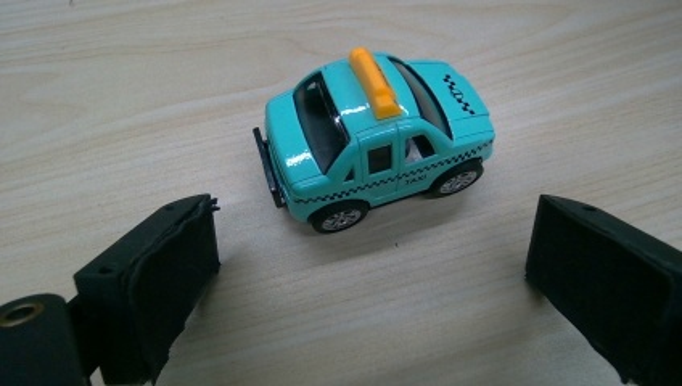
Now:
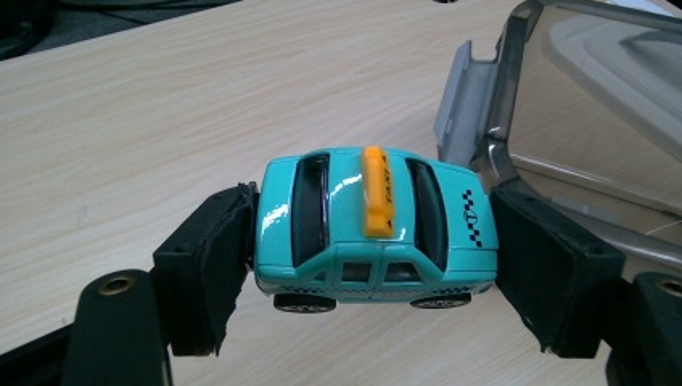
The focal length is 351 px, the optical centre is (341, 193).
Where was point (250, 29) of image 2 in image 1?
out of view
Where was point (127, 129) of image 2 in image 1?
out of view
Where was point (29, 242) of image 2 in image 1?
out of view
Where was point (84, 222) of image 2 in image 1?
out of view
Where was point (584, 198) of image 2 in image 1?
out of view
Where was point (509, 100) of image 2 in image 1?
out of view
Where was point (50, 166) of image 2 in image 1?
out of view
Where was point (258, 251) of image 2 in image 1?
on the gripper
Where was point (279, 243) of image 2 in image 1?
moved
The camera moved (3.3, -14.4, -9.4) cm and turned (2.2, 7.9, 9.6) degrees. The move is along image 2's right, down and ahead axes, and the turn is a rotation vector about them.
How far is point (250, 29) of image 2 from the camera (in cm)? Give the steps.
In image 1: out of view, so can't triangulate
Estimated depth ≈ 39.2 cm
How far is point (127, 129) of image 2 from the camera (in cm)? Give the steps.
In image 1: out of view, so can't triangulate
Estimated depth ≈ 31.7 cm
